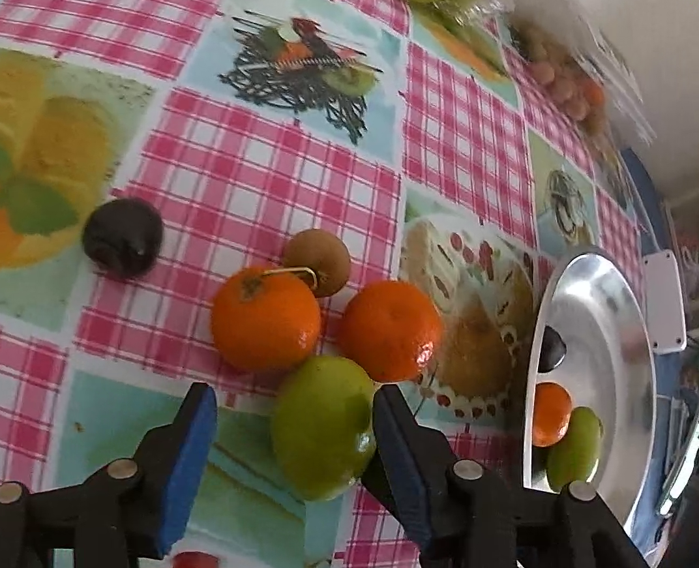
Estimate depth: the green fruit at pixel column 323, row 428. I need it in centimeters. 12.2 cm
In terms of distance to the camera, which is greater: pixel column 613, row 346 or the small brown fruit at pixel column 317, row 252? pixel column 613, row 346
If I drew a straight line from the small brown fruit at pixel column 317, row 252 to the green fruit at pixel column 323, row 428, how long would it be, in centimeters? 6.3 cm
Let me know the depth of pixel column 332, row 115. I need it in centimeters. 19.5 cm
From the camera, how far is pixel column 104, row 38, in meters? 0.140 m
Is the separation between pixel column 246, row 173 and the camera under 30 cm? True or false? true
